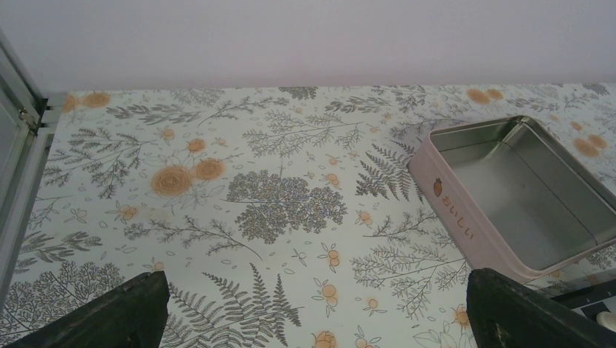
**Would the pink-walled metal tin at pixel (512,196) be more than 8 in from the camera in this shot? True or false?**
True

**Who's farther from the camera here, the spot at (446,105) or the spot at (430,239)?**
The spot at (446,105)

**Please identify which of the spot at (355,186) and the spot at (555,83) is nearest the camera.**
The spot at (355,186)

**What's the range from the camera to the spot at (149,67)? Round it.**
16 in

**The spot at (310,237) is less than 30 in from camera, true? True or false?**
True

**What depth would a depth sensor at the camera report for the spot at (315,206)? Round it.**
14 in

